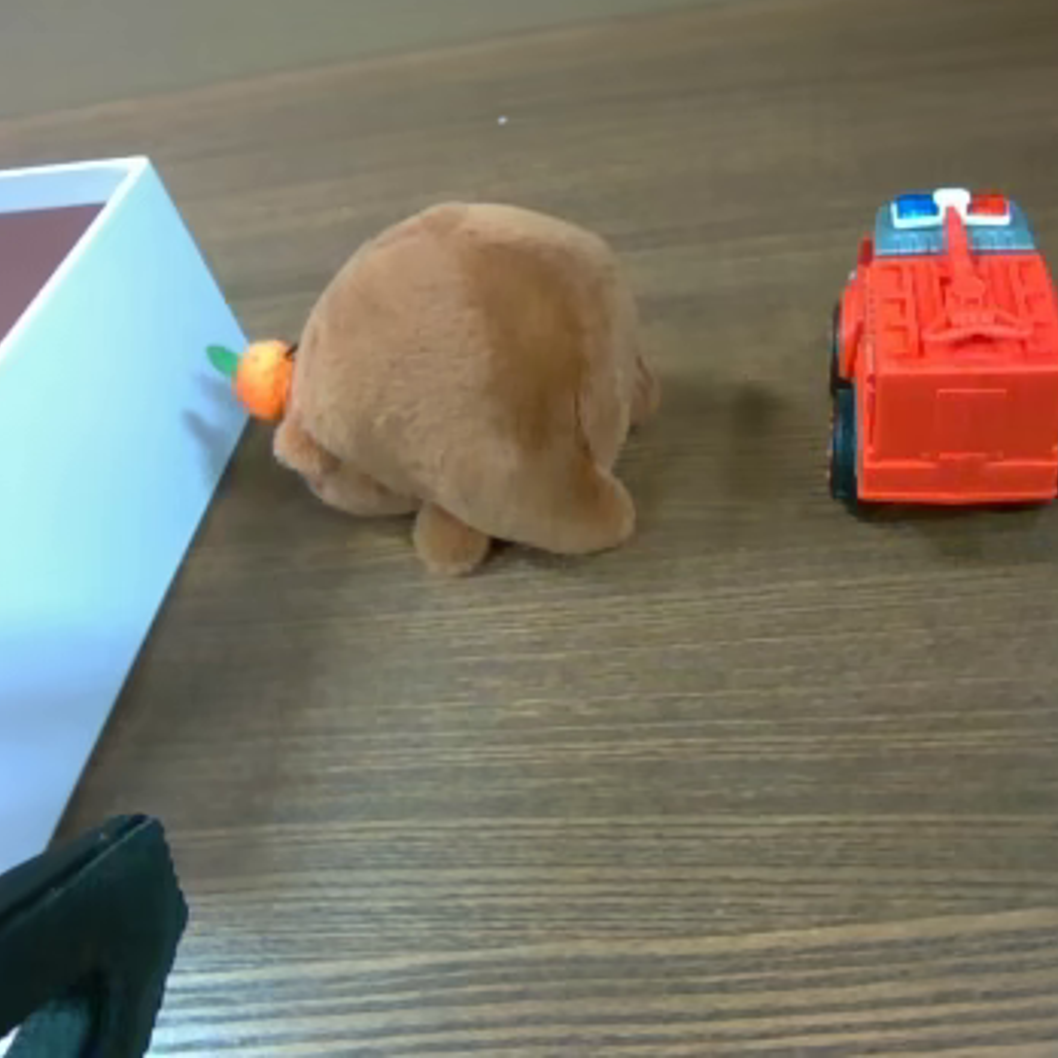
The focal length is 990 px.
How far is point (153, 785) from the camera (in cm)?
25.9
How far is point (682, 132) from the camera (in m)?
0.455
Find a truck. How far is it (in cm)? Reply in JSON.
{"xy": [956, 372], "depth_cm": 23.0}
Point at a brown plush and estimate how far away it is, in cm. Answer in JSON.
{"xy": [469, 402], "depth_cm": 25.5}
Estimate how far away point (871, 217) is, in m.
0.391
